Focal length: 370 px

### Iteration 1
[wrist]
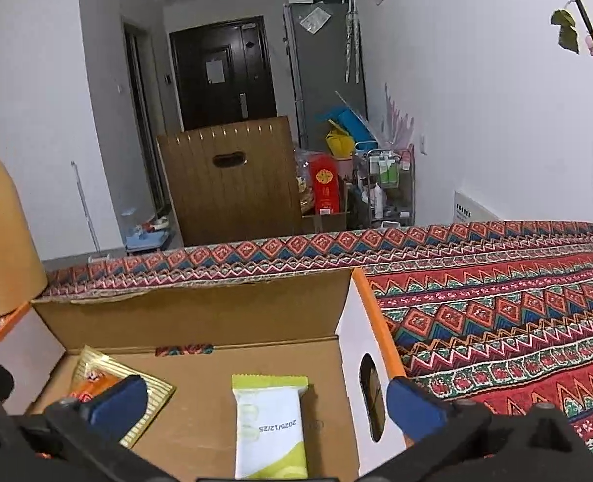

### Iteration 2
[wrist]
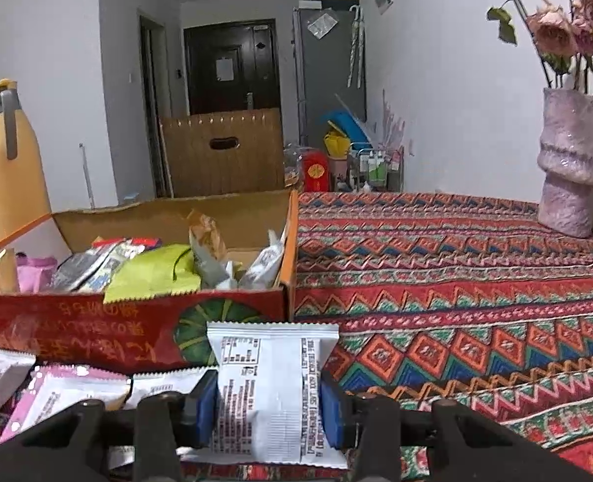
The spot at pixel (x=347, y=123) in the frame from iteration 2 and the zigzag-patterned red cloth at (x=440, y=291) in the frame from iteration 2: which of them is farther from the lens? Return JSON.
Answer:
{"result": "spot at pixel (x=347, y=123) in the frame from iteration 2"}
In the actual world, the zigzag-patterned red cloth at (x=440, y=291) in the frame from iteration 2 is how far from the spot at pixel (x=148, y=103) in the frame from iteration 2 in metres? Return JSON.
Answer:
{"result_m": 3.769}
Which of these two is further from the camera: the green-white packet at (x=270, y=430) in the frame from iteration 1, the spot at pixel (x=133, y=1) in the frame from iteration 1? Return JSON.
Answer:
{"result": "spot at pixel (x=133, y=1) in the frame from iteration 1"}
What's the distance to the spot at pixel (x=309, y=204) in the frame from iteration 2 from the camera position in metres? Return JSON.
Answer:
{"result_m": 0.614}
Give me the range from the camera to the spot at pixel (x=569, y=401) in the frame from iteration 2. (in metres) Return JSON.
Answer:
{"result_m": 0.180}
